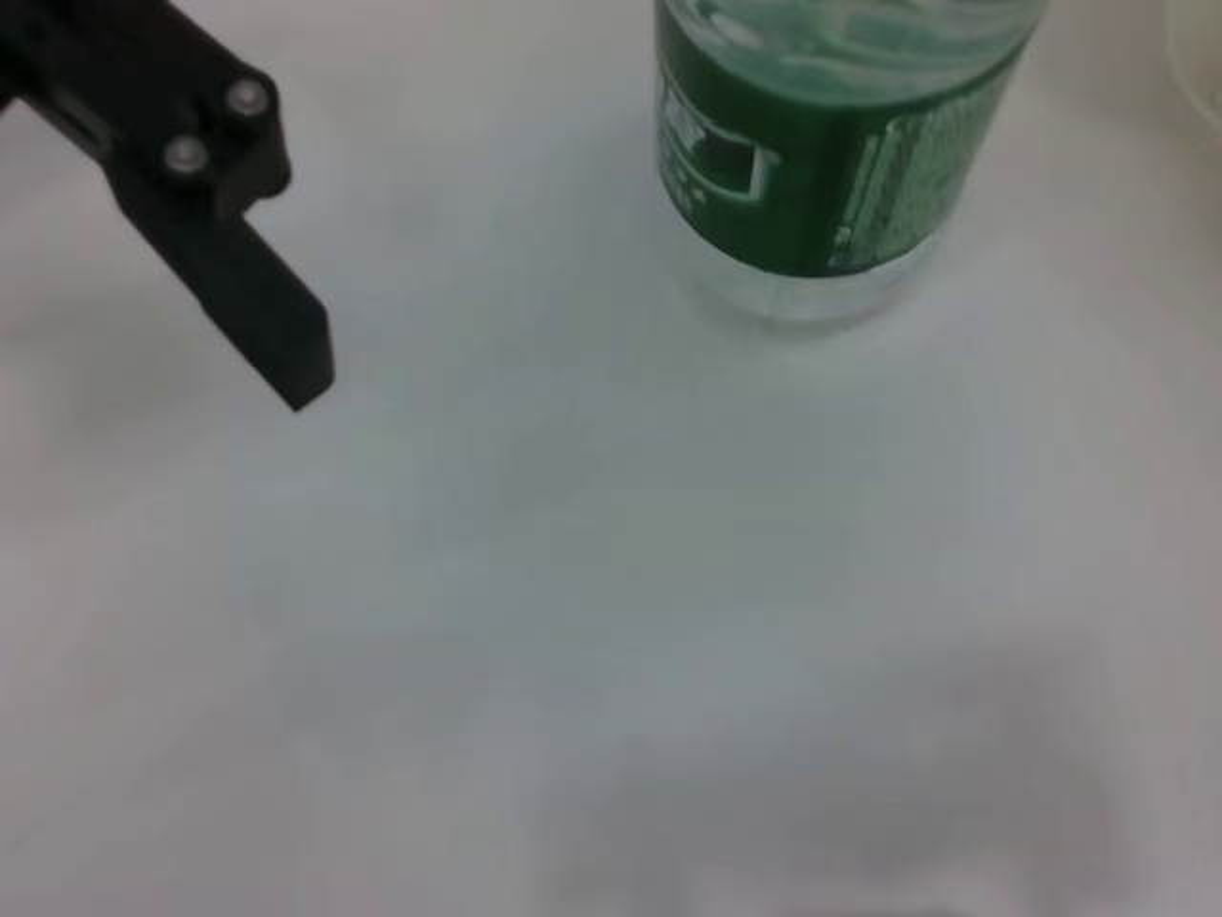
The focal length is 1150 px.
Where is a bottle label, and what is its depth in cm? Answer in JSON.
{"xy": [841, 144], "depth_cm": 16.9}
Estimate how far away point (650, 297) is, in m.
0.241
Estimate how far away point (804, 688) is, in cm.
21.6
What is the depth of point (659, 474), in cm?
23.0
